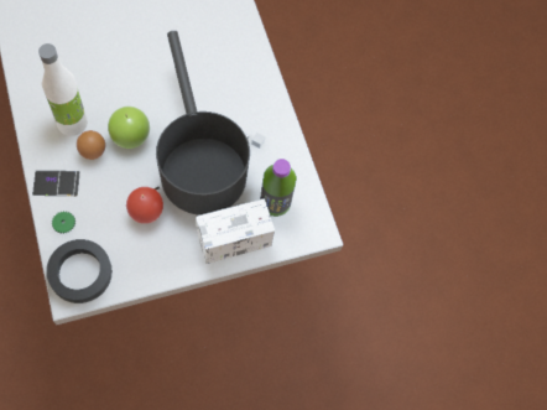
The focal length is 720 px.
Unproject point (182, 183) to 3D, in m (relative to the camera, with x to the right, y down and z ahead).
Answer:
(-0.173, -0.040, 1.369)

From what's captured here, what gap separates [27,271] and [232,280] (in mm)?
551

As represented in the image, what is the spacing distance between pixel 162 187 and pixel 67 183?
0.182m

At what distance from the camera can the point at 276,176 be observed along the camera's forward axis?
4.101 ft

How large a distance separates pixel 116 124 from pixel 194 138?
156 millimetres

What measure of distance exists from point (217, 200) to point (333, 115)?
957mm

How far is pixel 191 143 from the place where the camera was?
4.615 ft

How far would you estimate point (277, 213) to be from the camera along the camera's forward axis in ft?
4.422

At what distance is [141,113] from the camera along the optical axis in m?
1.358

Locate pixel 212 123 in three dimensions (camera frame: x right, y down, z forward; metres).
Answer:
(-0.116, -0.153, 1.362)

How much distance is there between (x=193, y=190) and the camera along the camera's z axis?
136.6cm

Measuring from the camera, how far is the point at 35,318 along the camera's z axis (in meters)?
1.854

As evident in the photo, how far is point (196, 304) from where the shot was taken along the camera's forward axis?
6.250 ft

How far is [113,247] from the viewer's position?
1.311 meters

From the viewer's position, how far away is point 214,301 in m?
1.912

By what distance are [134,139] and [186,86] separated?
138mm

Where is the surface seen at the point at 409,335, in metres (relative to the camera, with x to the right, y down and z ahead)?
(0.354, 0.341, 1.915)
